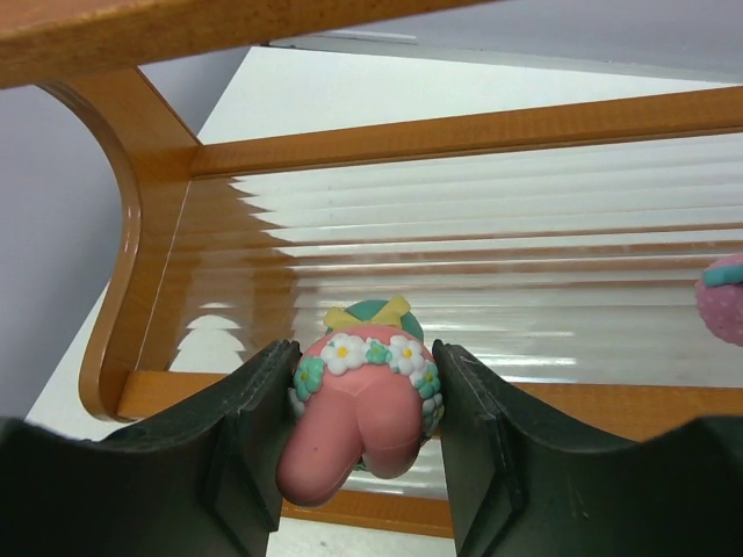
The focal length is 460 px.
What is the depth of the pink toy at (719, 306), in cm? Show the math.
Actual size ≈ 2.6 cm
Opposite edges: (719, 260), (719, 338)
Size in pixels = 338 - 260 = 78 px
Depth = focal length × actual size / size in pixels = 460 × 2.6 / 78 = 15.3 cm
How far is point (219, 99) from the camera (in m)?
0.509
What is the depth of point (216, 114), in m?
0.499
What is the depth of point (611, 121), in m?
0.192
